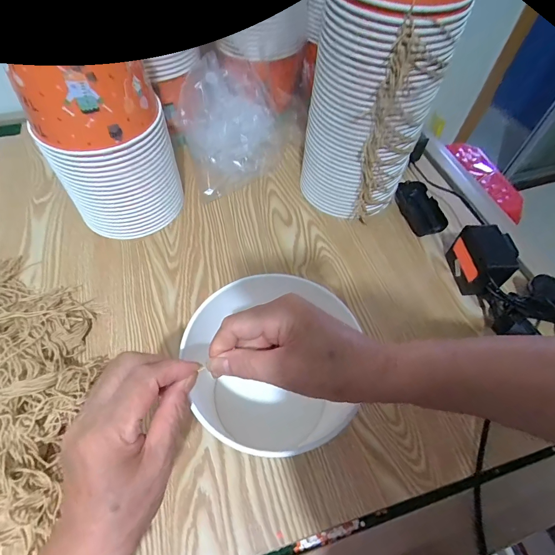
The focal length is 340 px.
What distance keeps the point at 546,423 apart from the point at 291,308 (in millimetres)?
198

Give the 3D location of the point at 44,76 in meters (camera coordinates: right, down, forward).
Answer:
(-0.233, -0.201, 0.336)

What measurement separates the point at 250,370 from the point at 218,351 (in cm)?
3.0

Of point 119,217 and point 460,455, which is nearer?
point 460,455

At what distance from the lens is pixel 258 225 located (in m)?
0.567

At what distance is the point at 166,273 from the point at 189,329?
21.9 centimetres

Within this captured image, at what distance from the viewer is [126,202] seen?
19.39 inches

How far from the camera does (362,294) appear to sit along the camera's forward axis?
0.502 metres

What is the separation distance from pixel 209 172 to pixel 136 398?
0.452 m

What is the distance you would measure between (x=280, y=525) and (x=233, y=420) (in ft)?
0.364

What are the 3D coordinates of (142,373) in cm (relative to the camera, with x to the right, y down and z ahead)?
(-8.7, 6.2, 21.8)

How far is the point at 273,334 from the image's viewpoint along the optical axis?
0.779 ft

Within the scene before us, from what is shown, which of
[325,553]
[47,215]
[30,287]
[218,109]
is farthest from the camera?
[218,109]

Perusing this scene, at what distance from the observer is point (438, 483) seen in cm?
36.9

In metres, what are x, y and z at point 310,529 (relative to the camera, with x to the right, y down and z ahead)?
(0.033, 0.254, 0.342)

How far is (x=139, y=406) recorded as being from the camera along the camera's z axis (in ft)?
0.679

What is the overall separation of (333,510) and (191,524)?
0.145 meters

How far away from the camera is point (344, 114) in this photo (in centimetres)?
45.2

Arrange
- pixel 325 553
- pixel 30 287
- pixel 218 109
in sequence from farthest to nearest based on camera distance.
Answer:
pixel 218 109, pixel 30 287, pixel 325 553

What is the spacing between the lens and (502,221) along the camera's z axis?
613 mm

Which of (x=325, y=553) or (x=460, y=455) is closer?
(x=325, y=553)

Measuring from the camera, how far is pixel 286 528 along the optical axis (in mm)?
341

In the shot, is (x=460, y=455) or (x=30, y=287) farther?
(x=30, y=287)
